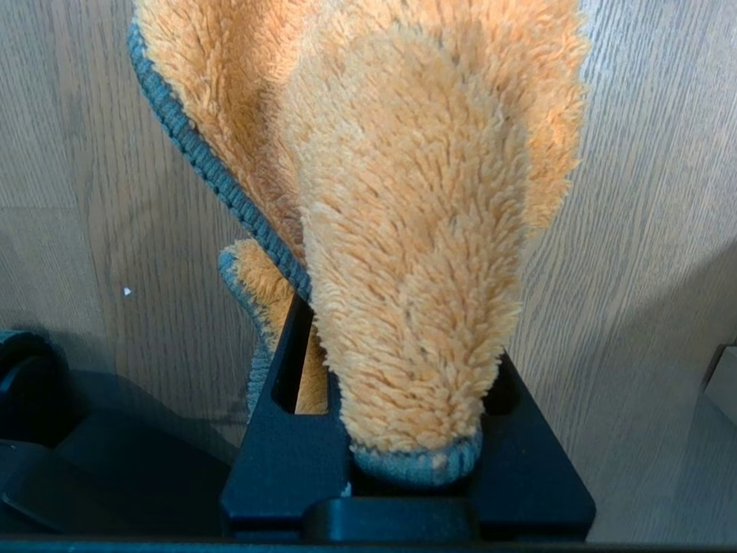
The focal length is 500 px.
How long would a straight line from the point at (722, 92) to the floor at (0, 153) be?
1: 23in 2: 77in 3: 42in 4: 141in
1
What distance is the point at (81, 37) from the camera at?
1: 31in 2: 14in
2
Who's closer to the camera, the point at (92, 280) or the point at (722, 92)?
1: the point at (92, 280) 2: the point at (722, 92)
2
Does the floor at (0, 153) or the point at (235, 408) sit farther from the camera?
1: the floor at (0, 153) 2: the point at (235, 408)
2
What's the range from the camera to the point at (561, 390)?
1: 20in 2: 43in
1
How far from the point at (235, 408) is the point at (199, 465)?
1: 2in 2: 8in 3: 5in 4: 3in
4
How far back from the lens is the point at (199, 465)?
1: 20in 2: 31in
1
Can you tell how far the point at (166, 261) is from the camera?
1: 18in 2: 34in
1
